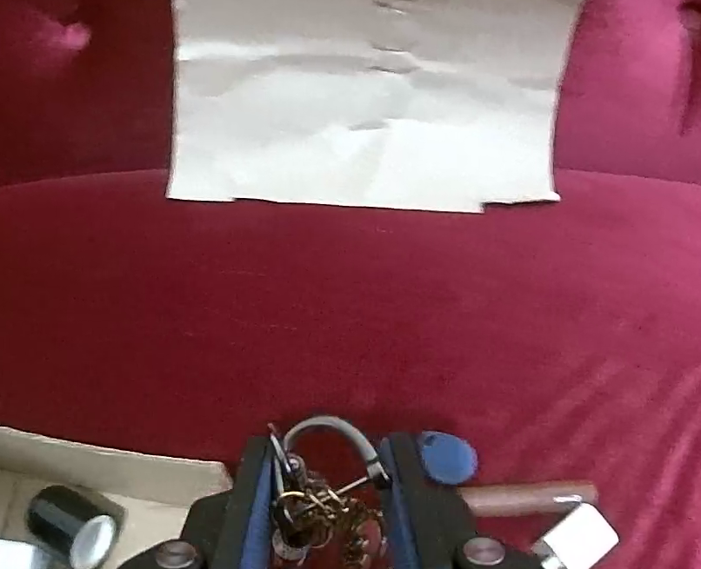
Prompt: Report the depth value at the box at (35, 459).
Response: The box at (35, 459) sits about 0.235 meters away.

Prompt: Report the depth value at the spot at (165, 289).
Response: The spot at (165, 289) sits about 0.358 meters away.

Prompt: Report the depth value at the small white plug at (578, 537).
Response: The small white plug at (578, 537) sits about 0.218 meters away.

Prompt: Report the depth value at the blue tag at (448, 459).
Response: The blue tag at (448, 459) sits about 0.269 meters away.

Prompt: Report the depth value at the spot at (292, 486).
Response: The spot at (292, 486) sits about 0.118 meters away.

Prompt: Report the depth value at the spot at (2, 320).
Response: The spot at (2, 320) sits about 0.347 meters away.

